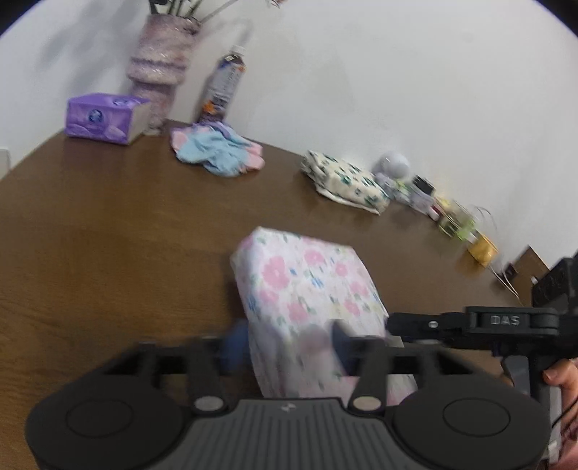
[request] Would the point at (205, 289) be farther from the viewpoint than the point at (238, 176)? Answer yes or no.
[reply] no
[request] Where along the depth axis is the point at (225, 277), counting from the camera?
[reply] 25.2 centimetres
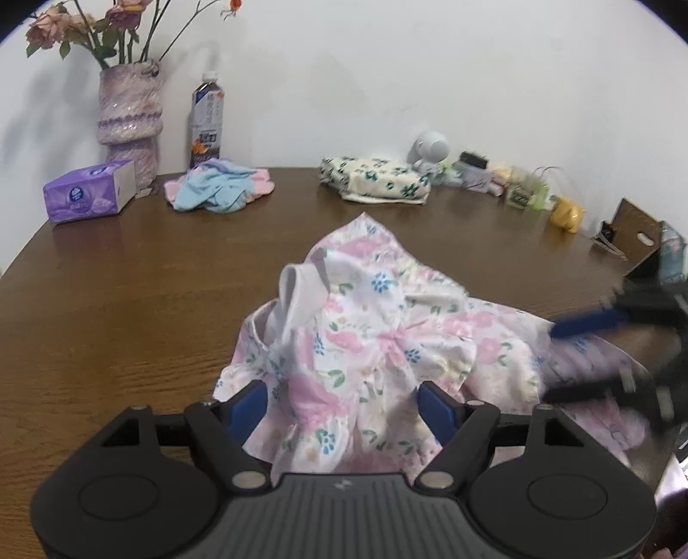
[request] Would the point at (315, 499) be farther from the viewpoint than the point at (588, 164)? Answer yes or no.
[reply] no
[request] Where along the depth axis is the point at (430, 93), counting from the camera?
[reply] 65.4 centimetres
